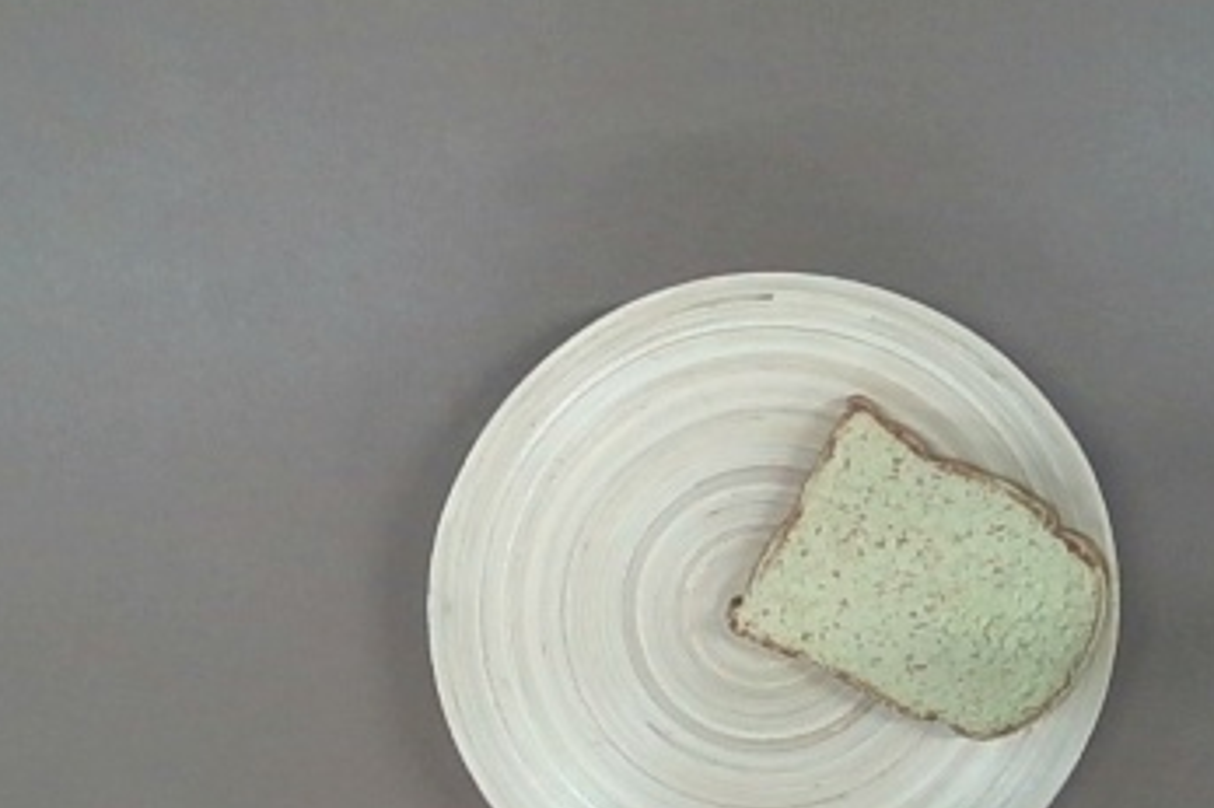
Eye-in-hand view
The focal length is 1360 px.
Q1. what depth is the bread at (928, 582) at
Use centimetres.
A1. 59.4

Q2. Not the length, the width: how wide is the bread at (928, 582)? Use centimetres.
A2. 14.2

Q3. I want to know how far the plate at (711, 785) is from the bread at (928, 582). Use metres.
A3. 0.140

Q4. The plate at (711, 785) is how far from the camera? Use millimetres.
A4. 639

